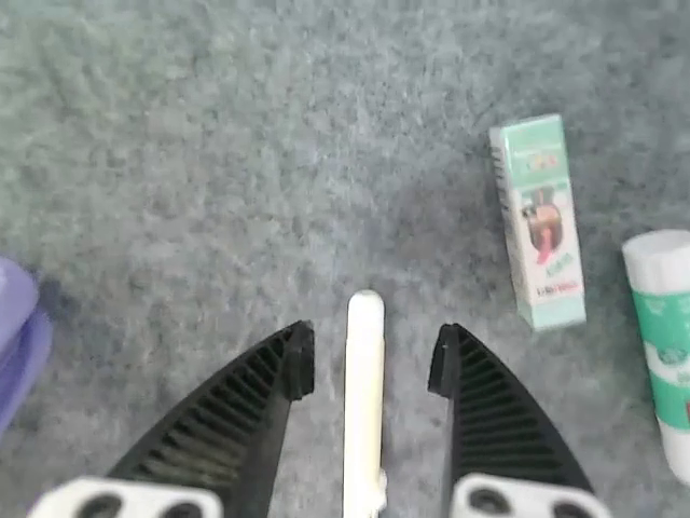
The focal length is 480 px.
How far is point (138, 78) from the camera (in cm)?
14.3
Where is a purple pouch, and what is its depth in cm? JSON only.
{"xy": [16, 336], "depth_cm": 14.3}
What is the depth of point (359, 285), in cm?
15.7
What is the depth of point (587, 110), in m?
0.15
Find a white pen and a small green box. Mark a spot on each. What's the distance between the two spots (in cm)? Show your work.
White pen: pixel (366, 400), depth ≈ 16.0 cm
Small green box: pixel (539, 221), depth ≈ 13.8 cm
Difference in the image plane ≈ 7.5 cm
Depth difference = 16.0 - 13.8 = 2.2 cm
Total distance = √(difference in the image plane² + depth difference²) = √(7.5² + 2.2²) = 7.8 cm
